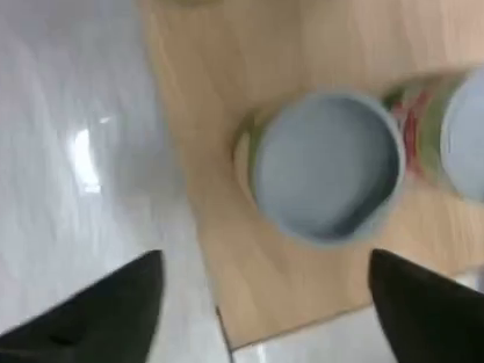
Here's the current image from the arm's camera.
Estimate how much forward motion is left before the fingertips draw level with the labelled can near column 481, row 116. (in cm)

approximately 6.9 cm

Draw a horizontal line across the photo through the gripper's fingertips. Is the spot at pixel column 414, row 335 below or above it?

below

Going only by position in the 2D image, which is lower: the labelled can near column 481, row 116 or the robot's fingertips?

the robot's fingertips

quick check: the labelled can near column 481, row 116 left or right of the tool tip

right

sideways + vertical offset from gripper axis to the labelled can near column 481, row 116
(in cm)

right by 9.1 cm, then up by 3.7 cm

